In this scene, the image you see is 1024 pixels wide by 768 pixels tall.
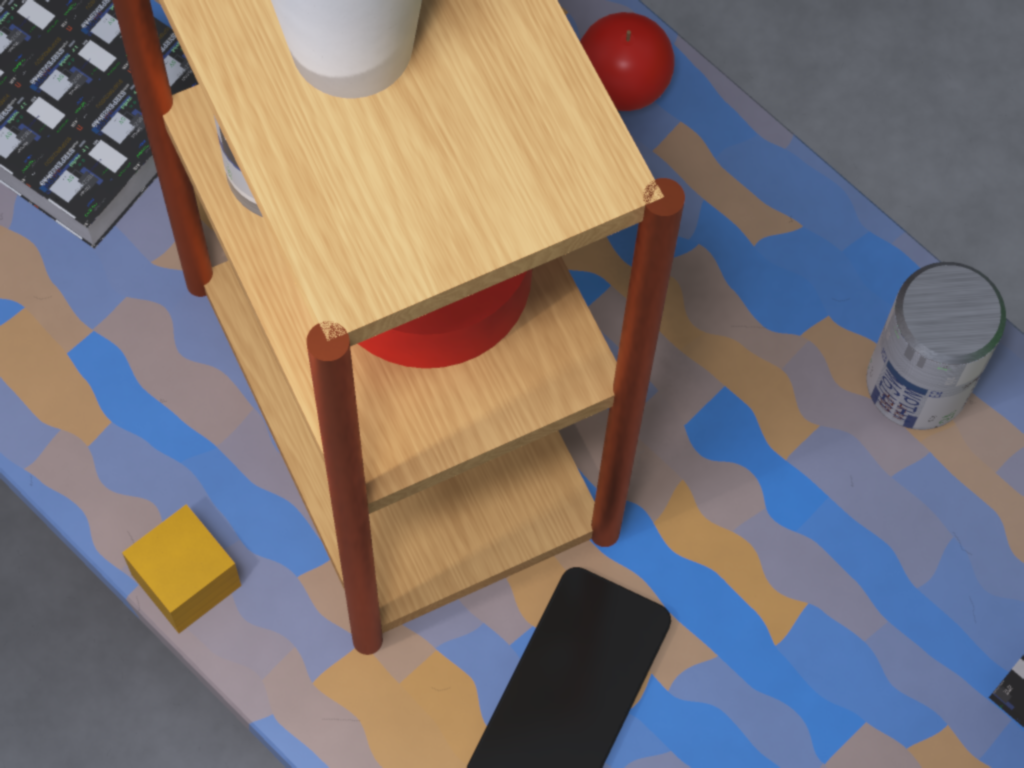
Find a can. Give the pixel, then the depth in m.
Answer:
(935, 345), 1.492 m

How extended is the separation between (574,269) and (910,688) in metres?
0.342

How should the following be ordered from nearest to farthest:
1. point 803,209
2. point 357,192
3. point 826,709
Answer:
1. point 357,192
2. point 826,709
3. point 803,209

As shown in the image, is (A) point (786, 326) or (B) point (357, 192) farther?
(A) point (786, 326)

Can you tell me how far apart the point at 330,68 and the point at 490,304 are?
235 millimetres

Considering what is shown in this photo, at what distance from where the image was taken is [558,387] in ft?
4.384

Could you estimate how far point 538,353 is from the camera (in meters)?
1.343

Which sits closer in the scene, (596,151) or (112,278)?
(596,151)

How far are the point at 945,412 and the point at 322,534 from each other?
0.393m

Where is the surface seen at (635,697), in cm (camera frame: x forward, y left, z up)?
(153.2, -7.5, -18.9)

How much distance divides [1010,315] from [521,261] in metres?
1.595

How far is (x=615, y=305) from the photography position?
64.16 inches

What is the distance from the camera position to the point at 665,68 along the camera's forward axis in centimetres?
164.0

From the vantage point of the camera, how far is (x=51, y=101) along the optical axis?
163.7 centimetres

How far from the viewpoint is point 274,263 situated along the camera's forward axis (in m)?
1.358

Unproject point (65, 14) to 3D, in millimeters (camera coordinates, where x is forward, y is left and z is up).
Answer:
(1659, 292, 242)

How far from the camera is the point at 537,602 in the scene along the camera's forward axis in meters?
1.559

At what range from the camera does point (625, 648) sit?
154.1 centimetres
